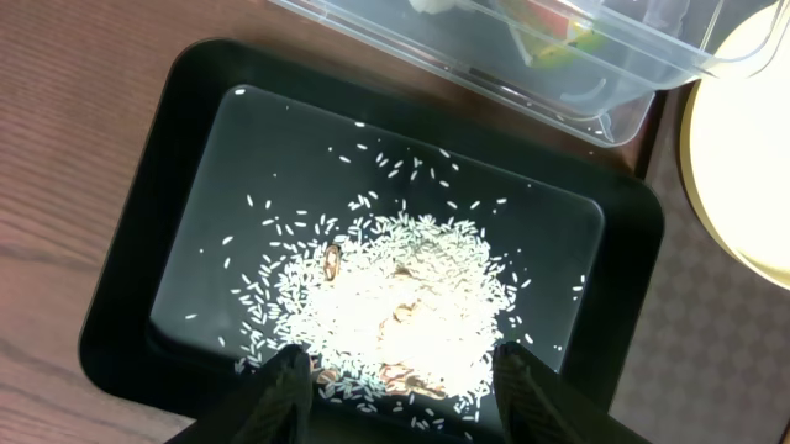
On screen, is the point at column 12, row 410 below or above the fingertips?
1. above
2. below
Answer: 2.
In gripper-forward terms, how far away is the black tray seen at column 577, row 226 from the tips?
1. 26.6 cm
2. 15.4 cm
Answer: 2.
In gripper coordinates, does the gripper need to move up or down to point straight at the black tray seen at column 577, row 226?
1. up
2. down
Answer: 2.
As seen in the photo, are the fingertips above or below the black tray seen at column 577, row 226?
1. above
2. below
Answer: 2.
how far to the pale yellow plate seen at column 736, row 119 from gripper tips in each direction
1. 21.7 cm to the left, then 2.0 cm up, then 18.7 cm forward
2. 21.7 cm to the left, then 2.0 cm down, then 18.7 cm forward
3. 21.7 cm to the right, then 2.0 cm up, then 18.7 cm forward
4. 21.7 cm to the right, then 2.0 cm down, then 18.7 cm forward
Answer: 3.
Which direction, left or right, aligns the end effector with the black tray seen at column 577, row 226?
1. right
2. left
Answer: 1.
